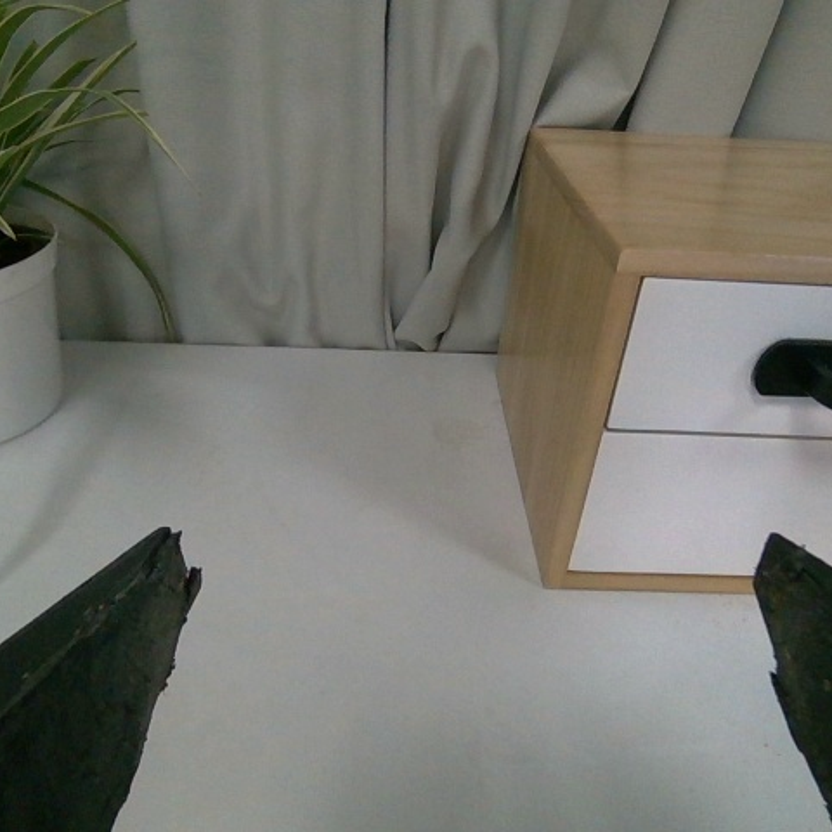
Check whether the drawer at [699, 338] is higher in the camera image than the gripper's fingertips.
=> Yes.
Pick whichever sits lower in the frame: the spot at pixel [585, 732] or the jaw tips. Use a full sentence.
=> In the frame, the spot at pixel [585, 732] appears lower than the jaw tips.
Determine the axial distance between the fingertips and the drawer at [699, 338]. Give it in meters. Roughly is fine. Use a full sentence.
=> Along the gripper's pointing direction, the drawer at [699, 338] lies ahead of the fingertips by 0.21 m.
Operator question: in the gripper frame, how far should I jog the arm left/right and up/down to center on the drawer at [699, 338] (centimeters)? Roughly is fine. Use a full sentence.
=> Aligning the claw with the drawer at [699, 338] in the end effector's frame takes 12 cm right and 5 cm down.
